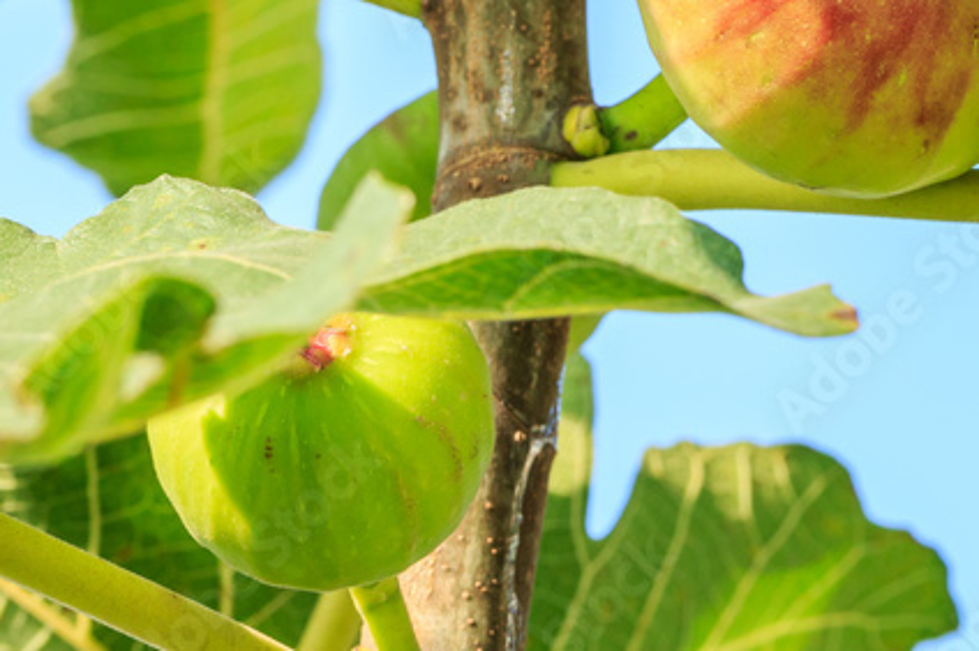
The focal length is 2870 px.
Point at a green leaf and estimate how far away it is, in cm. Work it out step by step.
Pixel: (580, 264)
Endpoints: (400, 250), (853, 315)
Size in the image = √((853 - 400)² + (315 - 250)²) = 458 px
Physical size ≈ 3.4 cm
Distance from the camera = focal length × physical size / size in the image = 2870 × 3.4 / 458 = 21.3 cm
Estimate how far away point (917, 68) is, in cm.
25.5
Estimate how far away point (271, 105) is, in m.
0.43
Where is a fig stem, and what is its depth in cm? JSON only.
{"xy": [968, 192], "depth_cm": 27.1}
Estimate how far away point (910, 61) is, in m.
0.26
